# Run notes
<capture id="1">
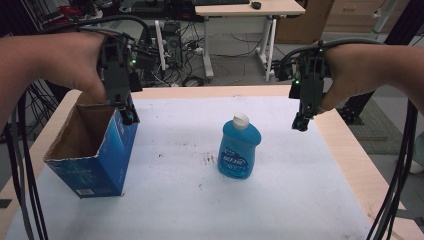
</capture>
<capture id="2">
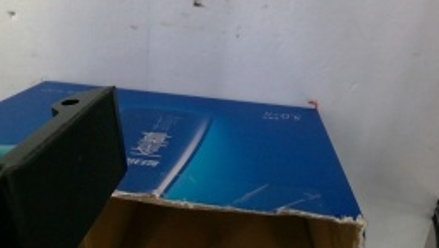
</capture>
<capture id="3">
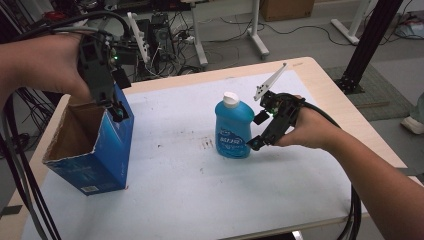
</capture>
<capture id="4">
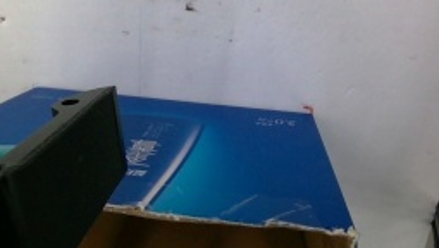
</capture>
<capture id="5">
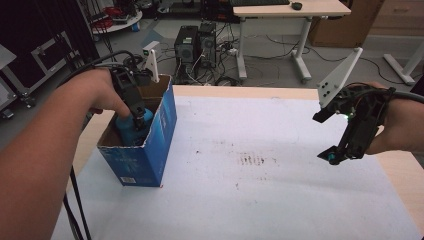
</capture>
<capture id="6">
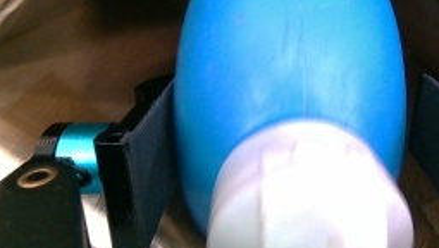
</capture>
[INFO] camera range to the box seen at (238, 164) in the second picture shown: 9 inches
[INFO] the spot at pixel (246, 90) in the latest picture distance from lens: 3 inches
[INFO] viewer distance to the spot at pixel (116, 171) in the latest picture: 3 inches
